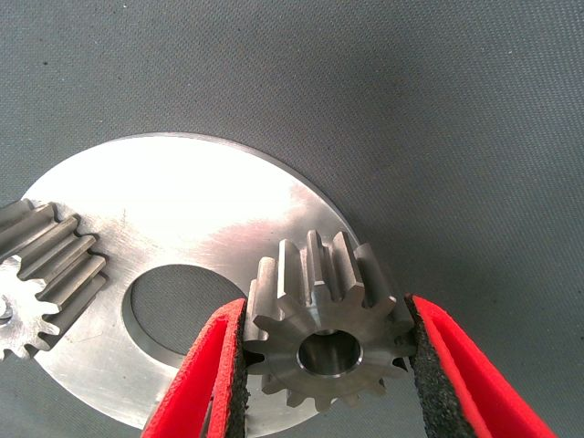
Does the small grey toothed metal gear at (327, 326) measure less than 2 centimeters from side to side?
nope
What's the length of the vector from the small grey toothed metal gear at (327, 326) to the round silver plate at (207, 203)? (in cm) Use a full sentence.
In the real scene, the small grey toothed metal gear at (327, 326) and the round silver plate at (207, 203) are separated by 5.3 centimeters, point to point.
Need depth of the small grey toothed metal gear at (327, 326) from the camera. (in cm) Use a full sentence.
The z-distance from the camera to the small grey toothed metal gear at (327, 326) is 7.8 centimeters.
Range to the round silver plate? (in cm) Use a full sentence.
The image puts the round silver plate at a depth of 10.7 centimeters.
